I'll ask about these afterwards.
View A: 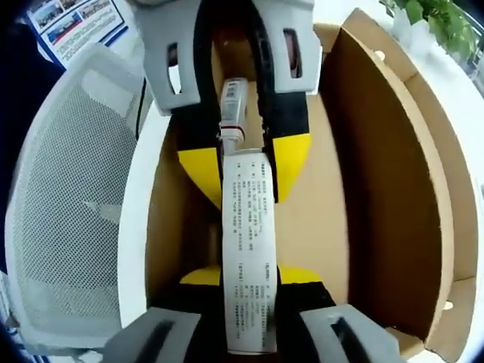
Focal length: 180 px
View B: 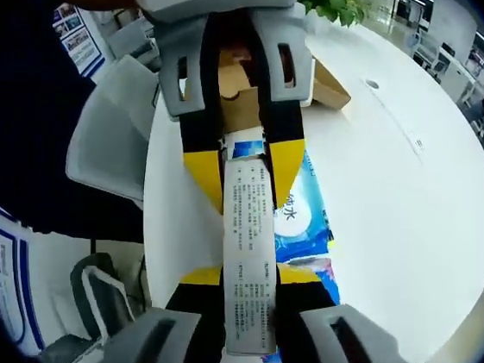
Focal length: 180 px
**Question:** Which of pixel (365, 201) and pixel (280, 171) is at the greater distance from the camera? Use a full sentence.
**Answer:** Of the two, pixel (365, 201) and pixel (280, 171), the farther is pixel (365, 201).

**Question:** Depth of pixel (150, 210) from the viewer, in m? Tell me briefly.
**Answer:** The camera sees pixel (150, 210) at a depth of 0.292 m.

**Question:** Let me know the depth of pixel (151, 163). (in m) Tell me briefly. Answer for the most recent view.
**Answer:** The image puts pixel (151, 163) at a depth of 0.339 m.

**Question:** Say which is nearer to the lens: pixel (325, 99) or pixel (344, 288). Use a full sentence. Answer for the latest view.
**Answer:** Weighing pixel (325, 99) against pixel (344, 288) for camera distance, the nearer is pixel (344, 288).

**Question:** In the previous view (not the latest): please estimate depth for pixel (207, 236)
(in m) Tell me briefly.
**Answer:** The distance from the camera to pixel (207, 236) is 0.155 m.

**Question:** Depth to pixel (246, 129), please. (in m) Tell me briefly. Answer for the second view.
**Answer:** The depth of pixel (246, 129) is 0.333 m.

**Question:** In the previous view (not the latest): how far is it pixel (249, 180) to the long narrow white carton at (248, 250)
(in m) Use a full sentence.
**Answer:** Taking depth into account, pixel (249, 180) and the long narrow white carton at (248, 250) are 0.039 m apart.

